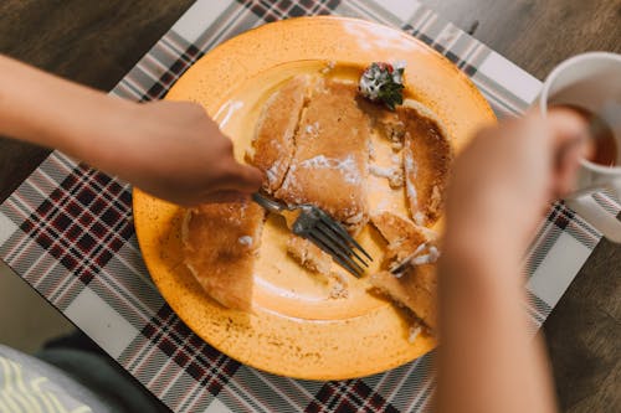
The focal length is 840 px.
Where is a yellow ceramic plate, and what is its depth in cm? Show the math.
Position in the image: (283, 283)
Edges: (273, 372), (330, 17)
Apparent size = √((330 - 273)² + (372 - 17)²) = 360 px
Physical size ≈ 26.0 cm
Depth = focal length · physical size / apparent size = 840 · 26.0 / 360 = 60.7 cm
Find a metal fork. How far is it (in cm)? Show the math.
Position in the image: (321, 232)
Edges: (253, 194), (368, 264)
Apparent size = √((368 - 253)² + (264 - 194)²) = 135 px
Physical size ≈ 9.7 cm
Depth = focal length · physical size / apparent size = 840 · 9.7 / 135 = 60.4 cm
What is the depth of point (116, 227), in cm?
63.9
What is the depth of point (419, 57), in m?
0.632
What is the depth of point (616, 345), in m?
0.636
